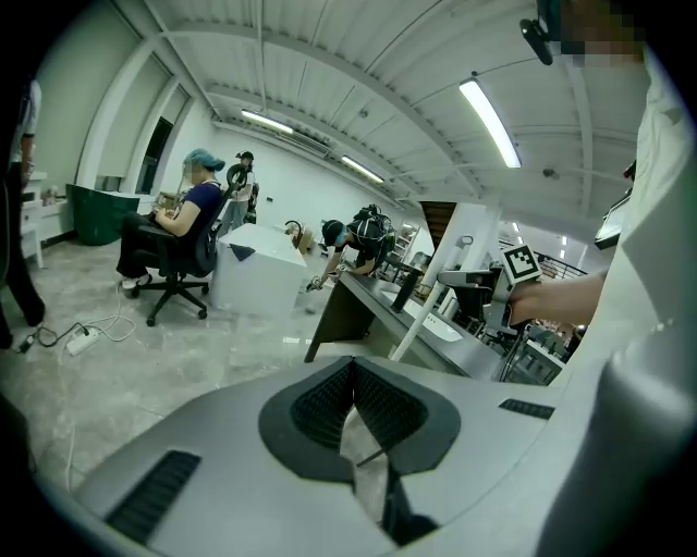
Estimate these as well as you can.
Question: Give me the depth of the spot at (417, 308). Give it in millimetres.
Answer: 903 mm

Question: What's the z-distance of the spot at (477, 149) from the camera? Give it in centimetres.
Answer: 161.9 cm

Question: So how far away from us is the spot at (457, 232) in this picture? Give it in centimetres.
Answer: 306.2 cm

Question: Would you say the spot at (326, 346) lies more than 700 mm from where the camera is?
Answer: yes

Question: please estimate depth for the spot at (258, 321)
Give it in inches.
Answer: 50.3 in

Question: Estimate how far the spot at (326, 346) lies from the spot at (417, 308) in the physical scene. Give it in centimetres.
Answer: 81.1 cm

